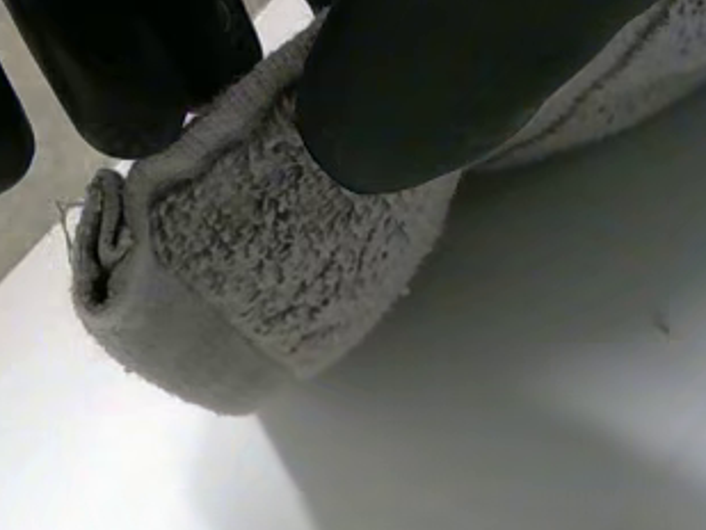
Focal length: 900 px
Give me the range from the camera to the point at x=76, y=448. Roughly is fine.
39 cm

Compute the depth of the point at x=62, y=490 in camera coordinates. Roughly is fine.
38 cm

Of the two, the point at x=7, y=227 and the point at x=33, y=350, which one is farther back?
The point at x=7, y=227

